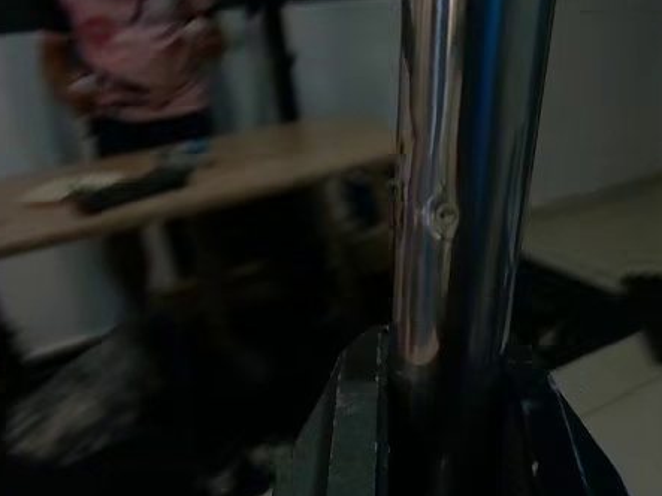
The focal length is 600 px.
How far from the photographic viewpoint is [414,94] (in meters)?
0.07

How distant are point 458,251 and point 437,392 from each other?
0.02m

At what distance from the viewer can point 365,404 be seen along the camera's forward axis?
0.254 feet

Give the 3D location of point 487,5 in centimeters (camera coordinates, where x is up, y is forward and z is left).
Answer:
(2.7, 6.6, -1.8)

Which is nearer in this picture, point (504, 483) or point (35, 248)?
point (504, 483)

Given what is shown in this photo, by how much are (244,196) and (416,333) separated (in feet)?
2.91

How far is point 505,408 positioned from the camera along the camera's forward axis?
3.20 inches

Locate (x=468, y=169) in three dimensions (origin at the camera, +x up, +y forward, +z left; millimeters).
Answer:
(9, 70, -17)

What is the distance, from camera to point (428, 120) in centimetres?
7.2

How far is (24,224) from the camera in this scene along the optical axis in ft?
3.14

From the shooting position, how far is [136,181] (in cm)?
97.9

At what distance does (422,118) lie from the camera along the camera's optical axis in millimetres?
72

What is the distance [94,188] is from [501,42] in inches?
38.15

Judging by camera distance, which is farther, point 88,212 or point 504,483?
point 88,212

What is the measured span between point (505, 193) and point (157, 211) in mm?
905

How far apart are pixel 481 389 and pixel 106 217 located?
0.93 m

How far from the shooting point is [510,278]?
7.7cm

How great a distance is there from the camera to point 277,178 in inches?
38.99

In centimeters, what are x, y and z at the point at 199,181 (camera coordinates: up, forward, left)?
(11.1, 104.1, 21.9)
